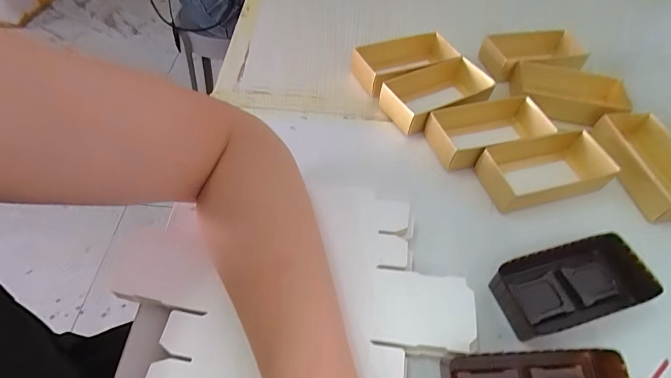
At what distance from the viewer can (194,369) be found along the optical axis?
0.792 ft

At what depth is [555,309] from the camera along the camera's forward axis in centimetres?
28.5

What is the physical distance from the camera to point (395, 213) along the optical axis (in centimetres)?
30.9

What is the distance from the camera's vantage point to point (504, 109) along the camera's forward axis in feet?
1.35

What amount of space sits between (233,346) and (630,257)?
0.30 meters

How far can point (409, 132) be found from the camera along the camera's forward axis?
397 millimetres

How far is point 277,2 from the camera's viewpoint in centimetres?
79.8

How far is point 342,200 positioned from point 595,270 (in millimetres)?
207

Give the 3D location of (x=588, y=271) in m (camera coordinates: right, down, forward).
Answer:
(0.200, 0.065, 0.301)

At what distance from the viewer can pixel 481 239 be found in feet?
1.10

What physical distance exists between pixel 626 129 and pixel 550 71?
102 mm

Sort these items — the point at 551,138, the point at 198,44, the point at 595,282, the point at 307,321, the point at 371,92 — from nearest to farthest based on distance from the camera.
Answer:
the point at 307,321, the point at 595,282, the point at 551,138, the point at 371,92, the point at 198,44

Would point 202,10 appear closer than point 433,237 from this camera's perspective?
No

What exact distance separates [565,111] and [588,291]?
0.710 ft

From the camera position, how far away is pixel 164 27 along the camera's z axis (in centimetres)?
165.5

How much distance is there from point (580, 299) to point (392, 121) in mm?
231

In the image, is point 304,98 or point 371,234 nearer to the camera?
point 371,234

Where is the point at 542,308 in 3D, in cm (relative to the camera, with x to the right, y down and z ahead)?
(15.5, 9.0, 28.5)

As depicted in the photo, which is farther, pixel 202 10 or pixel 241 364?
pixel 202 10

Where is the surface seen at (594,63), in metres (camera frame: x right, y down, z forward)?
(0.362, -0.175, 0.532)

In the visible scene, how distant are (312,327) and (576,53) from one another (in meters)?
0.46

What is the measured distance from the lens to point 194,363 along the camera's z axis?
0.795 ft

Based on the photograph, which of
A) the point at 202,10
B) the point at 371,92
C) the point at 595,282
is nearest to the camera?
the point at 595,282
